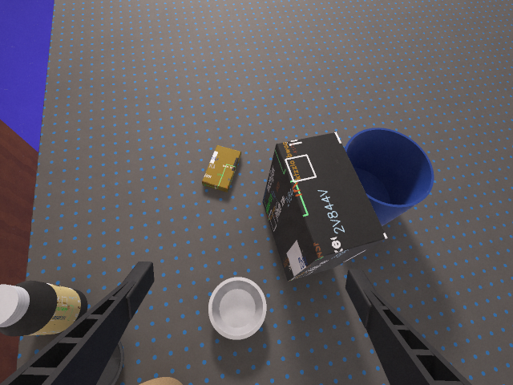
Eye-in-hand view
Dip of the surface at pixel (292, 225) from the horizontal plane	90°
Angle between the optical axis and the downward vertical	25°
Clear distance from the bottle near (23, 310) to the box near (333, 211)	21.6cm
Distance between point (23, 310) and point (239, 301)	18.7cm
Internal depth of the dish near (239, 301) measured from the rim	1.7cm
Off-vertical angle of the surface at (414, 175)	0°
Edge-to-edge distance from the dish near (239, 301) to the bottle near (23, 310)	12.9cm
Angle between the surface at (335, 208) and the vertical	90°
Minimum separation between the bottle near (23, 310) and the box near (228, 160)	17.9cm
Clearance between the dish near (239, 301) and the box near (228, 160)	11.2cm
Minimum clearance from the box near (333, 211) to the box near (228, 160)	4.7cm
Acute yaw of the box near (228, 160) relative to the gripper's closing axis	76°
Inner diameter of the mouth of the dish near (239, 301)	5.3cm
